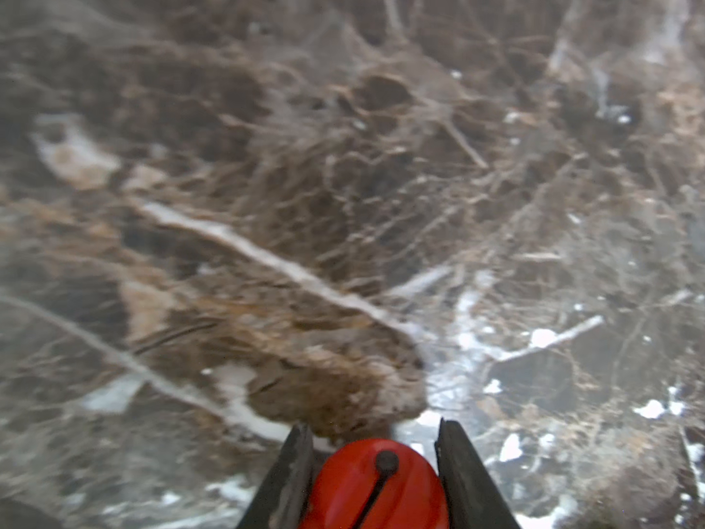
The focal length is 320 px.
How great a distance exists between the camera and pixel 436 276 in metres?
0.096

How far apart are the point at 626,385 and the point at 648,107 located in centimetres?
9.2

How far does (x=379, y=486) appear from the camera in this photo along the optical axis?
0.237 feet

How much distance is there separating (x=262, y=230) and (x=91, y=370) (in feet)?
0.177

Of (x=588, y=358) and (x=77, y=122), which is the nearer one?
(x=77, y=122)

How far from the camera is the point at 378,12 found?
8.0cm

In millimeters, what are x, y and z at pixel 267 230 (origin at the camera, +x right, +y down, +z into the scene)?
(-22, -8, 86)

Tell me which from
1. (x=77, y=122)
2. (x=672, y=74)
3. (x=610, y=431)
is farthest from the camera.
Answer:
(x=610, y=431)

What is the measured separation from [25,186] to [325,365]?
8.1cm

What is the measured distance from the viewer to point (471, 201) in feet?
0.306

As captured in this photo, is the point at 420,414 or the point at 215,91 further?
the point at 420,414

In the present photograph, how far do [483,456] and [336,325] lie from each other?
7.1cm

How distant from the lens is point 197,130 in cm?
7.9

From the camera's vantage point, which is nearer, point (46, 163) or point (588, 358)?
point (46, 163)

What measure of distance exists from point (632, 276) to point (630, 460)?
0.239 ft

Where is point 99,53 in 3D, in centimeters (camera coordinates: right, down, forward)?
(-5.5, -4.3, 7.3)

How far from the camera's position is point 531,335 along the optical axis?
10.6 cm

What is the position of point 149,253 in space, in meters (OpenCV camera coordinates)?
(-0.050, -0.003, 0.083)

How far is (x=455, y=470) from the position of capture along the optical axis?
0.070 metres

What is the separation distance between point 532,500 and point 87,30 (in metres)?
0.187

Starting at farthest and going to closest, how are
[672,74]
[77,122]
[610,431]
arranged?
[610,431], [672,74], [77,122]

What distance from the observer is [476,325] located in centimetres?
10.2

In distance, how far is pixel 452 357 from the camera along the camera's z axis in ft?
0.335
